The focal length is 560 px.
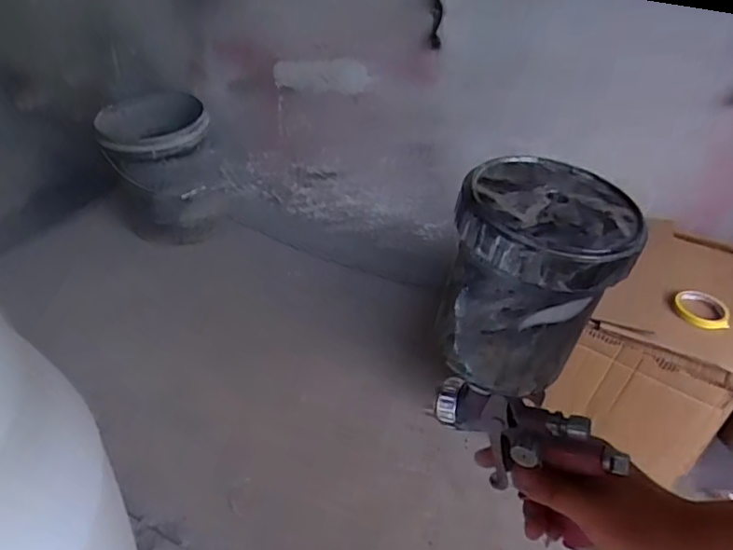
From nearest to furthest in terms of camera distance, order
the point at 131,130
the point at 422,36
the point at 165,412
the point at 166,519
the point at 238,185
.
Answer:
the point at 166,519, the point at 422,36, the point at 131,130, the point at 238,185, the point at 165,412

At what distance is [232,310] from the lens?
6.602 feet

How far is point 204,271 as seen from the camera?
6.523ft

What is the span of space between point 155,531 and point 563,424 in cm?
94.1

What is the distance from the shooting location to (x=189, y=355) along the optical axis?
2143mm

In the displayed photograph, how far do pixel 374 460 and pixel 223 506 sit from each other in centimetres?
31.7

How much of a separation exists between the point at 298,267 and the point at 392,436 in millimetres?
734

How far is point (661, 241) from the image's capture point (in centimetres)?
121.8

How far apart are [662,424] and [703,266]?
361mm

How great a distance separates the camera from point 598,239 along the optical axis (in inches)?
10.69

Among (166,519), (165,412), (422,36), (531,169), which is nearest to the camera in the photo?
(531,169)

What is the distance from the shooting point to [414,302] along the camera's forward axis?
1.677m

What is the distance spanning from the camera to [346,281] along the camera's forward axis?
1.745m

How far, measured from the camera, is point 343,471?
1127 mm

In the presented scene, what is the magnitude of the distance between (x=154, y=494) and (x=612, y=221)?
108.1cm

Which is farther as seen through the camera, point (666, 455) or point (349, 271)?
point (349, 271)

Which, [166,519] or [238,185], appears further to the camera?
[238,185]

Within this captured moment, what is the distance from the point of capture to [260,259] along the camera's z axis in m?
1.875

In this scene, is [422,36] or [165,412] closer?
[422,36]

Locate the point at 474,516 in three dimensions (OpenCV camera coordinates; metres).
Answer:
(0.209, 0.469, 1.076)

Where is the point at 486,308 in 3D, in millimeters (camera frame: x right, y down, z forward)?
(66, 18, 304)

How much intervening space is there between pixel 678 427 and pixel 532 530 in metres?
0.824

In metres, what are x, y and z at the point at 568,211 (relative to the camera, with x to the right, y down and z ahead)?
(0.103, -0.033, 0.283)
